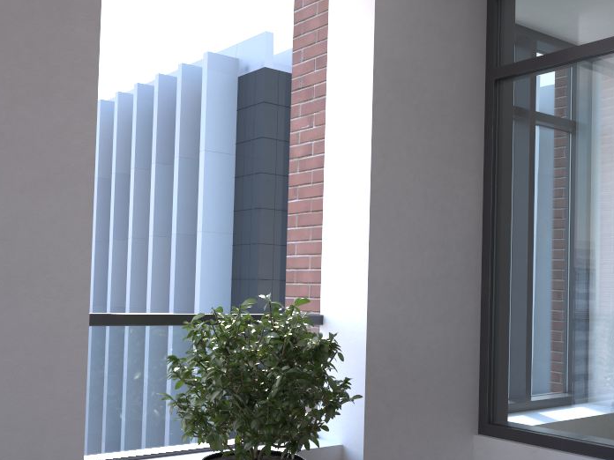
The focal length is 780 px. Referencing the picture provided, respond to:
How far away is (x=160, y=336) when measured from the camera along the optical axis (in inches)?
131

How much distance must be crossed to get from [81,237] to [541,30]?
2.47 meters

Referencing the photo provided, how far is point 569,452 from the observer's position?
354cm

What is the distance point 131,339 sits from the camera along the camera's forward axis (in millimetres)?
3244

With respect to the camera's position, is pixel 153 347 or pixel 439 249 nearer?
pixel 153 347

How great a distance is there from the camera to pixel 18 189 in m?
2.67

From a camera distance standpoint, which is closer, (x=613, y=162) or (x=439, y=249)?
(x=613, y=162)

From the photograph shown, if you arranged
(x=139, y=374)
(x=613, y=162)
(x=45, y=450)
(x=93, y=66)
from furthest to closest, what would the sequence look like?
(x=613, y=162) > (x=139, y=374) > (x=93, y=66) > (x=45, y=450)

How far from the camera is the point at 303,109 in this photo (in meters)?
4.08

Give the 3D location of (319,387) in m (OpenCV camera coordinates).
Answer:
(0.05, 0.57, 2.81)

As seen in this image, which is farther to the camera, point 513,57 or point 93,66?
point 513,57

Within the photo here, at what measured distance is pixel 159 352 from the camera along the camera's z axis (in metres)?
3.32

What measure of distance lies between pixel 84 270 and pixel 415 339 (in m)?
1.67

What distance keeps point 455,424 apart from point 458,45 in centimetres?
193

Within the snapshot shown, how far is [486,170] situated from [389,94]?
2.41 ft

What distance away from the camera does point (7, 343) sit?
2.62 metres

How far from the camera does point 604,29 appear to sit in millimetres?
3603

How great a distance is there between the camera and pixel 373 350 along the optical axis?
358 centimetres

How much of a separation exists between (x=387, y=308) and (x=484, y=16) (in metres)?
1.68

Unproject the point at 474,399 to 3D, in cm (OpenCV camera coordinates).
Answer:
(86, 88, 397)

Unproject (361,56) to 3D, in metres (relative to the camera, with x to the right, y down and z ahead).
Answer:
(0.26, -0.82, 3.73)

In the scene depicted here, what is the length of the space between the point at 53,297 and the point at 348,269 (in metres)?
1.45

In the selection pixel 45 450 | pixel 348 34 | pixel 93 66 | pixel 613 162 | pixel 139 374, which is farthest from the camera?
pixel 348 34
